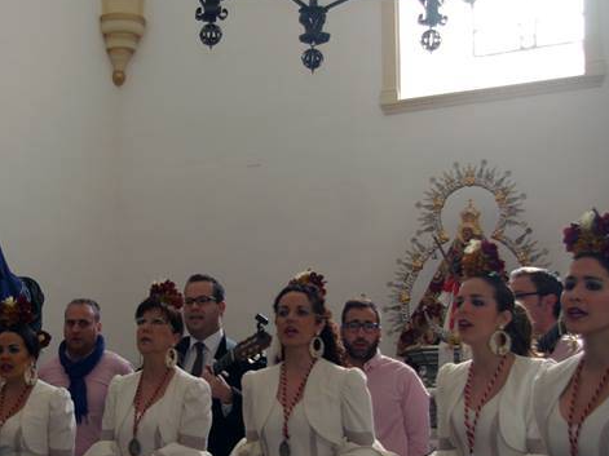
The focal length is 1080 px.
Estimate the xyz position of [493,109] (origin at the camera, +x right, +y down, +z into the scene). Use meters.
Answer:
(1.66, -1.05, 9.94)

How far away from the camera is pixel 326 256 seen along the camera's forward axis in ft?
34.1

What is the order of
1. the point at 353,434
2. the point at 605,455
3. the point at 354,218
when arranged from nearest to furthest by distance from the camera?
1. the point at 605,455
2. the point at 353,434
3. the point at 354,218

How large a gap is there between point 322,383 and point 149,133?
734cm

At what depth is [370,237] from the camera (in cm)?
1021

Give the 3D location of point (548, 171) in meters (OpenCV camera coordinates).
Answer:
(2.09, -0.48, 9.65)

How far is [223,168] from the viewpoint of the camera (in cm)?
1098

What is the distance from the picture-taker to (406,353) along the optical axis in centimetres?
910

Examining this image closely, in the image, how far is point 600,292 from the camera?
144 inches

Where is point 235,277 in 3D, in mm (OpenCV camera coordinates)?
(-682, 489, 10748)

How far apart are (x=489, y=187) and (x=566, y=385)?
6166 millimetres

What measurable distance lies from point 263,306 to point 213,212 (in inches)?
44.5

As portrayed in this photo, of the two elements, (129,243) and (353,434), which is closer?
(353,434)

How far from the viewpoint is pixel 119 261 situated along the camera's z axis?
37.0ft

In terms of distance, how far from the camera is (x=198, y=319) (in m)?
6.05

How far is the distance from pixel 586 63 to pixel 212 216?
378 centimetres

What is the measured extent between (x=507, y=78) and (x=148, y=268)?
3987mm

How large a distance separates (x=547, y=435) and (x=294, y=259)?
6948mm

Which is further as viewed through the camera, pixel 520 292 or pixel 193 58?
pixel 193 58

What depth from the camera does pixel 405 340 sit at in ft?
30.6

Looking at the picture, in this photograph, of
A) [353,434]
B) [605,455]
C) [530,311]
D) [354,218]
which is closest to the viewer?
[605,455]

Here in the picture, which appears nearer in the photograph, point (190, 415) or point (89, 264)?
point (190, 415)

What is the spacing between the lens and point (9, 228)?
9822 millimetres
